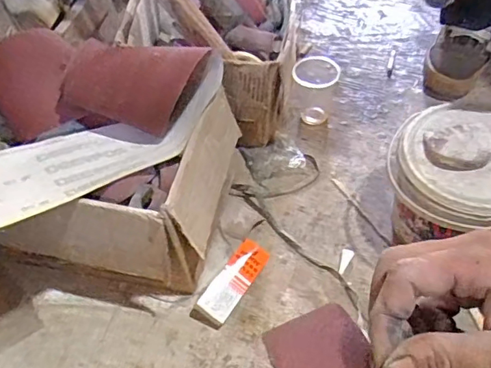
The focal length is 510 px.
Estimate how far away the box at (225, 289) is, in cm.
62.7
